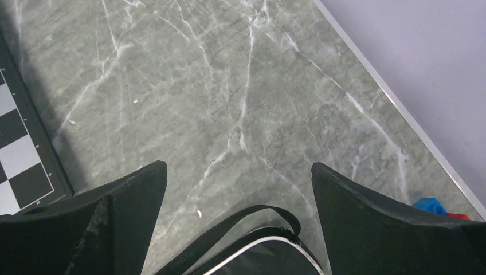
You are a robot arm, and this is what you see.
Left or right: which way must the jaws travel to line up with the black strap?

The black strap lies to the gripper's left.

distance camera the black strap

Measured from the camera, the black strap is 9.8 inches away.

